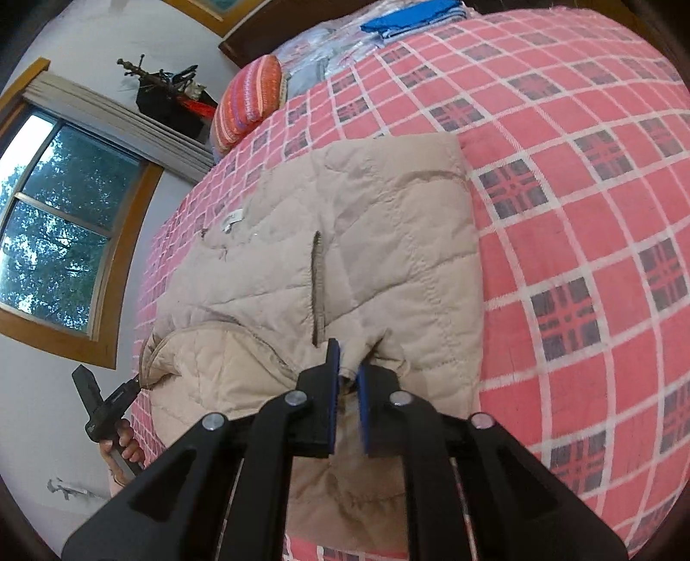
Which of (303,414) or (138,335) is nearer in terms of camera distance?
(303,414)

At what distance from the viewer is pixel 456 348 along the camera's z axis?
0.133m

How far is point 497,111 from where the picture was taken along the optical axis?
6.89 inches

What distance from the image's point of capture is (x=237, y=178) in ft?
1.424

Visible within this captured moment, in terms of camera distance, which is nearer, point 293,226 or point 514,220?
point 514,220

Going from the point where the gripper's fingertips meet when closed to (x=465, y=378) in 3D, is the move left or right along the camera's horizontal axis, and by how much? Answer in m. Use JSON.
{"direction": "right", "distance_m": 0.063}

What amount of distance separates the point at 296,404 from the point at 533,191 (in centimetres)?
19.8

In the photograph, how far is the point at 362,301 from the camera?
6.85 inches

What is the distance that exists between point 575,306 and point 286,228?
25.4 centimetres

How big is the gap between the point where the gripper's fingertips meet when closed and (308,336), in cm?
6.8

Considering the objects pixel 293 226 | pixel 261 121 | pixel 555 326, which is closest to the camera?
pixel 555 326

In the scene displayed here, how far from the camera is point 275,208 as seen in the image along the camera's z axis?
0.922ft

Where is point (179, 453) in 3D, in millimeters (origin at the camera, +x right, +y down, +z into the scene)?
(-48, 49, 53)

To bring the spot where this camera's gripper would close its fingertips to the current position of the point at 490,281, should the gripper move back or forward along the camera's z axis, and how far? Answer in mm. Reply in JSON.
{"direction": "forward", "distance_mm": 29}

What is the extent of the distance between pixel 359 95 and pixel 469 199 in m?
0.250

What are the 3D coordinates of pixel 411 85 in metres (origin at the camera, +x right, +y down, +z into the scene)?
(0.076, -0.236, 0.244)

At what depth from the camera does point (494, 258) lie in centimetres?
15.9

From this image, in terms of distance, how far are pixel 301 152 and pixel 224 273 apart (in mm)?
187

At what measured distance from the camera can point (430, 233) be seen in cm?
15.6

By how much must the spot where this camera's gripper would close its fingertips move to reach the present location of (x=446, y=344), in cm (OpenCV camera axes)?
(5.3, -0.4, 0.6)

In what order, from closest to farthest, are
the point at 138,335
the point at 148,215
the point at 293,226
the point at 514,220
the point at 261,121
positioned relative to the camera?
the point at 514,220, the point at 293,226, the point at 138,335, the point at 261,121, the point at 148,215

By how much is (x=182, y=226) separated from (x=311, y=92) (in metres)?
0.462

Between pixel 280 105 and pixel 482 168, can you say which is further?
pixel 280 105

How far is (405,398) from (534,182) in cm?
17.7

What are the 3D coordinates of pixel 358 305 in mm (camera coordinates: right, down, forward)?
(7, 14, 176)

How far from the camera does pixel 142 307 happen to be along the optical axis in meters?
0.698

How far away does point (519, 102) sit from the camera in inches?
6.37
